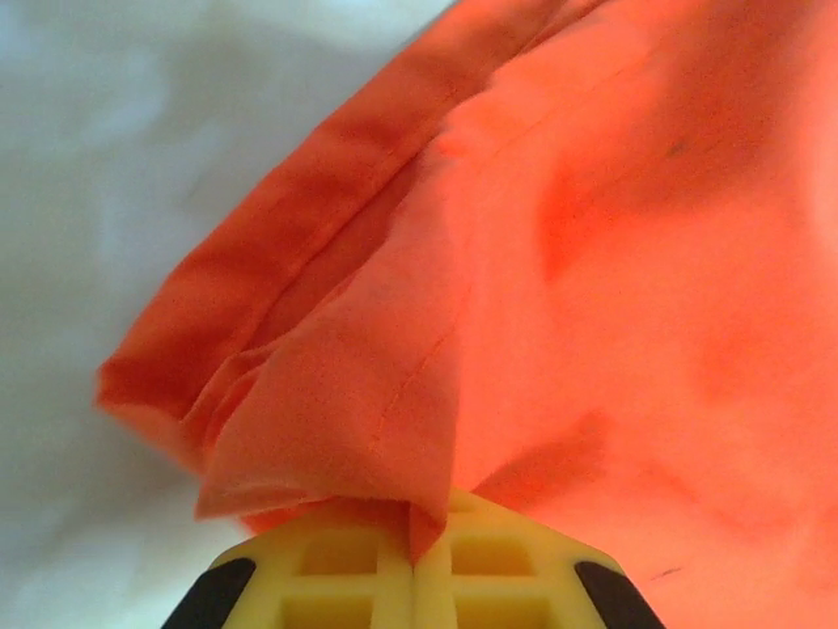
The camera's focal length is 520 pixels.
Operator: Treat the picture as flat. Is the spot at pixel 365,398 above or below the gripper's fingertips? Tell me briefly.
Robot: The spot at pixel 365,398 appears above the gripper's fingertips in the picture.
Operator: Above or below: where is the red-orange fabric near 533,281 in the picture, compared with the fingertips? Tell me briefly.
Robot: In the picture, the red-orange fabric near 533,281 is above the fingertips.
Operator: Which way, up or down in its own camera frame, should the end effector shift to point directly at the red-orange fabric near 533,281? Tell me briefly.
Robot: Shift up, then it points at the red-orange fabric near 533,281.
